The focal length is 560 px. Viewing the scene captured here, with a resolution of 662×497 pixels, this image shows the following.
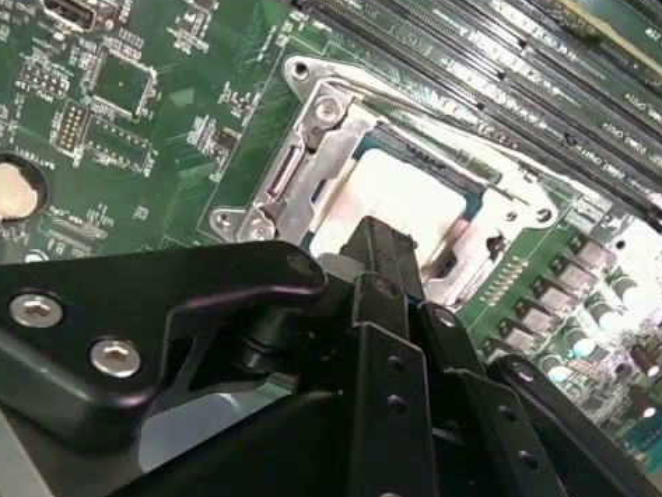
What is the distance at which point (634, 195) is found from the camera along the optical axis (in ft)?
0.603

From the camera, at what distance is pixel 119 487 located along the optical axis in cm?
6.0

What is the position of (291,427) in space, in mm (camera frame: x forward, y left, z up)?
(77, 6, -25)

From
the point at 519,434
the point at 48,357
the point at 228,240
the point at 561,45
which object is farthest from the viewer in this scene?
the point at 228,240

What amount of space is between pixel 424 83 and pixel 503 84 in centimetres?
2.4

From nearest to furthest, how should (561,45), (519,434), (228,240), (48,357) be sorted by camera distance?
1. (48,357)
2. (519,434)
3. (561,45)
4. (228,240)

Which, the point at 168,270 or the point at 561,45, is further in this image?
the point at 561,45

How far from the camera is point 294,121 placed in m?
0.173

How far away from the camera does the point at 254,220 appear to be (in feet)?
0.617

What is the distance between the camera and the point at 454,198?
0.178 meters

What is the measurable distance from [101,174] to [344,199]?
0.081 meters

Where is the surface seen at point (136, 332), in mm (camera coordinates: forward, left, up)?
(75, 26, -11)

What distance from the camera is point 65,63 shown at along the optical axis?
0.559ft

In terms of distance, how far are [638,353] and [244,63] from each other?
0.181 m

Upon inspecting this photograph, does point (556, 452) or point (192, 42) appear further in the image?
point (192, 42)

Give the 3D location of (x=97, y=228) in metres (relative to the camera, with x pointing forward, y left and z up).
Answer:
(0.195, 0.082, 0.007)

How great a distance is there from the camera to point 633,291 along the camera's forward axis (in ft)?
0.638

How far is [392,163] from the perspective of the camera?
0.173 metres

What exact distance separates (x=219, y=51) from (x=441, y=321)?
105 mm

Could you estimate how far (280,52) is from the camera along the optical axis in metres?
0.168

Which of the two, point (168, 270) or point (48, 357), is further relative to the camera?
point (168, 270)

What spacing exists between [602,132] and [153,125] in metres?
0.142

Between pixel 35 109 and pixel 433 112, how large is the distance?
124 millimetres
